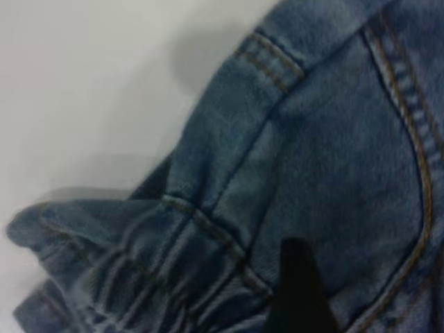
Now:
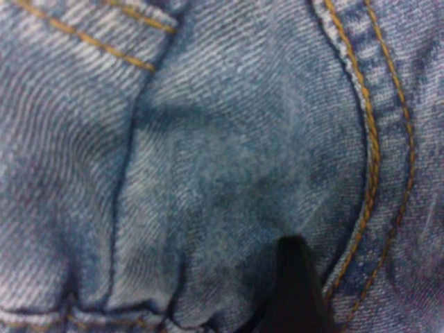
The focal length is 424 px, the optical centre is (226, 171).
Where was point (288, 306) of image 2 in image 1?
on the gripper
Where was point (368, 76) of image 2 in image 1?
out of view
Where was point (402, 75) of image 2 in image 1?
out of view
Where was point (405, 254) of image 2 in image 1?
out of view
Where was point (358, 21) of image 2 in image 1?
out of view
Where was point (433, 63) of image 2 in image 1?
out of view
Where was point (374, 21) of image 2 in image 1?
out of view
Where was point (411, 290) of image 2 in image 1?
out of view
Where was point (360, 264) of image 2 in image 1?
out of view
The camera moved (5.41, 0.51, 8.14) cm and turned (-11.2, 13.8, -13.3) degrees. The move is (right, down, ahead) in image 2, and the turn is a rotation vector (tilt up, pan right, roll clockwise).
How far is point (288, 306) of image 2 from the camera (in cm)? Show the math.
Same point in image 1: it moves with the camera, so can't triangulate
Depth by eye ≈ 9.0 cm
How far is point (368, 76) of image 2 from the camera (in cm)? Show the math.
Same point in image 1: out of view, so can't triangulate
Depth by eye ≈ 11.3 cm
